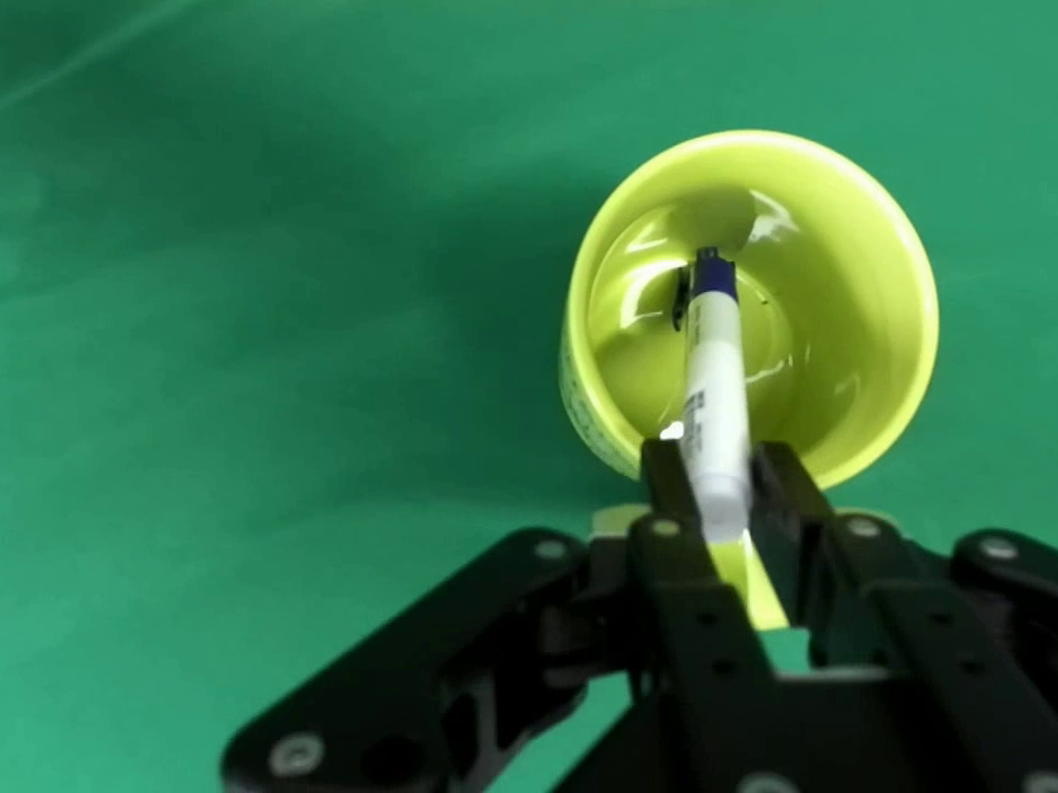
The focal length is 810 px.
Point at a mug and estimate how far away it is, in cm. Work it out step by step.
Location: (919, 308)
Edge pixels: (568, 295), (937, 318)
Size in pixels = √((937 − 568)² + (318 − 295)²) = 370 px
True size ≈ 8.5 cm
Depth = focal length × true size / size in pixels = 810 × 8.5 / 370 = 18.6 cm
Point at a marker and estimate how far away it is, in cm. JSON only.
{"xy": [713, 365], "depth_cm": 19.6}
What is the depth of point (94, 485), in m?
0.26
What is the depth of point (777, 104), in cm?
29.0
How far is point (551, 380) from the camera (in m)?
0.28
